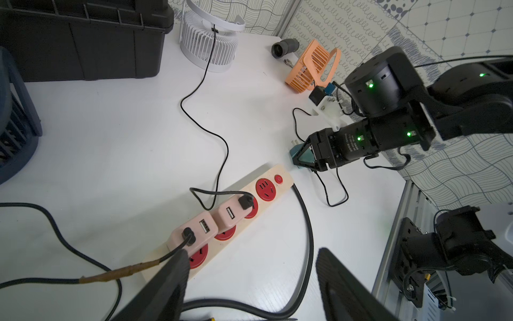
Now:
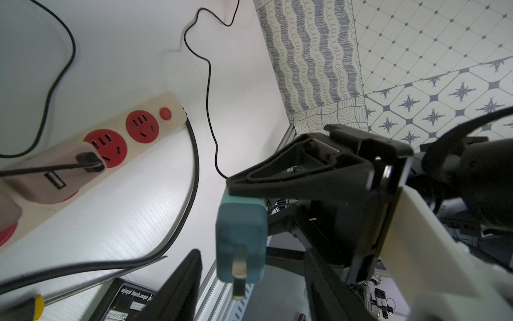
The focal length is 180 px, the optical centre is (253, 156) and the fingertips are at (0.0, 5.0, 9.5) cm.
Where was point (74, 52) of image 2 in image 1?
[228, 152]
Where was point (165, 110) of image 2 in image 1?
[278, 177]
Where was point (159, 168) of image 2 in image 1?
[278, 225]
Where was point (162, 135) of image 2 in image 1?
[278, 195]
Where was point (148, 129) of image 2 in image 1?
[269, 191]
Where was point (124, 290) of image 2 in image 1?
out of view
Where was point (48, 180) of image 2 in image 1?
[228, 213]
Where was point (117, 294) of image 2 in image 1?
out of view
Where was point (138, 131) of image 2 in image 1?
[263, 192]
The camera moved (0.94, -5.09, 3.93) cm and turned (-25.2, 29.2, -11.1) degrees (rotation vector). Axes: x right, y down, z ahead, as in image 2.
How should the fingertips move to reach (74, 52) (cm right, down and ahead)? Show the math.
In image 1: (228, 152)
Lens distortion: small
With the camera's turn undone = (228, 152) rotated by (25.2, -29.2, 11.1) degrees = (115, 33)
Parallax in x = 115 - 74 = 41 px
Pixels from centre = 115 - 253 = -138 px
Depth = (focal length × move right - pixels from centre × move ahead) / parallax = (180 × 0.94 - (-138) × 3.93) / 41 = (169.2 - (-542.34)) / 41 = 711.54 / 41 = 17.4 cm
Right of the camera ≈ -17.4 cm
Down from the camera ≈ -9.5 cm
Offset = (right, down, depth) - fingertips = (-17.4, -9.5, 17.4) - (0.0, 5.0, 9.5) = (-17.4, -14.5, 7.9) cm
Is that point where the fingertips would close? no
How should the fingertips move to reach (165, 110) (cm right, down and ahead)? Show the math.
In image 1: (278, 177)
Lens distortion: small, but non-square pixels can throw off triangulation
Depth ≈ 22.8 cm
Right of the camera ≈ -11.2 cm
Down from the camera ≈ -5.5 cm
Offset = (right, down, depth) - fingertips = (-11.2, -5.5, 22.8) - (0.0, 5.0, 9.5) = (-11.2, -10.5, 13.3) cm
Is that point where the fingertips would close? no
